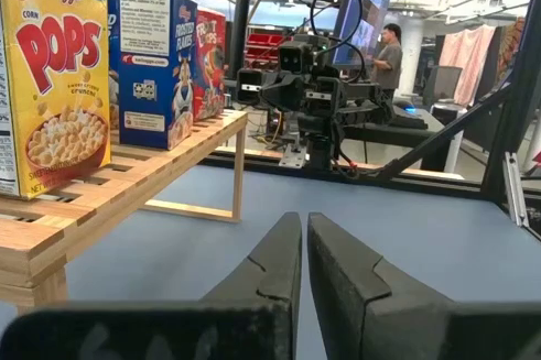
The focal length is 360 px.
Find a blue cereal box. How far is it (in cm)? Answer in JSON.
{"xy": [157, 11], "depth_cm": 25.3}
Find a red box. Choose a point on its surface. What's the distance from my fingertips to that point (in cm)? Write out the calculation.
Where the fingertips would meet: at (304, 227), depth ≈ 11.0 cm
Red box: at (208, 88), depth ≈ 38.8 cm
Ahead = object depth - fingertip depth = 38.8 - 11.0 = 27.8 cm
Right of the fingertips ≈ -7.8 cm
Down from the fingertips ≈ -10.2 cm
Straight-line distance = sqrt(ahead^2 + right^2 + down^2) = sqrt(27.8^2 + (-7.8)^2 + (-10.2)^2) = 30.6 cm
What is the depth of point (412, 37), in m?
4.691
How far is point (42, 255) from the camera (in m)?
0.145
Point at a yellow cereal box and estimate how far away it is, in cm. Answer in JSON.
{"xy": [20, 12], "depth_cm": 15.5}
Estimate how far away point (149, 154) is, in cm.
27.0
